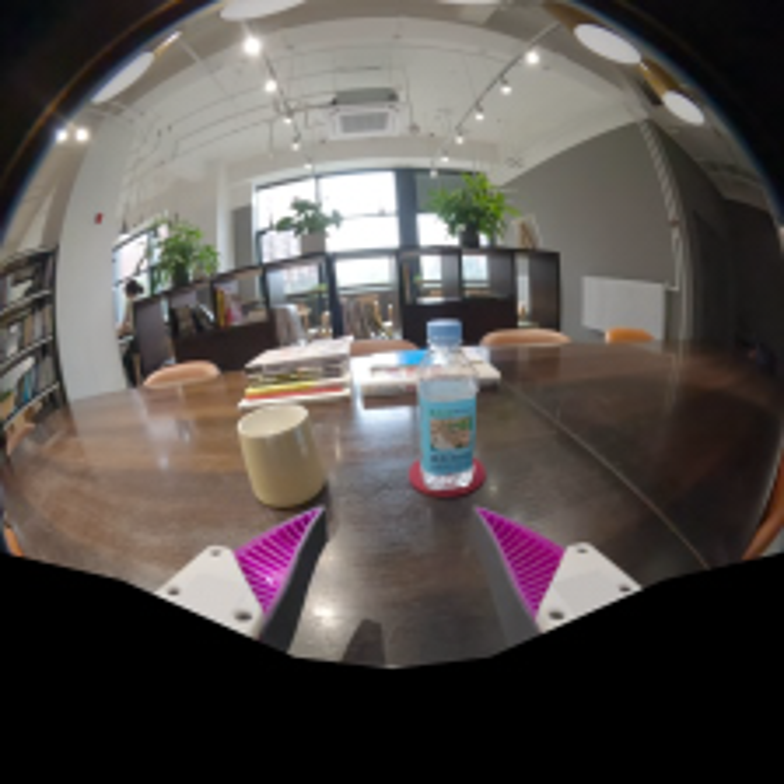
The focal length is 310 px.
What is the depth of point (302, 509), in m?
0.303
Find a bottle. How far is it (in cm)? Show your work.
Location: (446, 386)
Edges: (421, 404), (474, 404)
Size in pixels = 474 - 421 = 53 px
Physical size ≈ 5.1 cm
Depth = focal length * physical size / size in pixels = 310 * 5.1 / 53 = 29.8 cm
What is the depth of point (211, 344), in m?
1.645
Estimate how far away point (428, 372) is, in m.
0.288
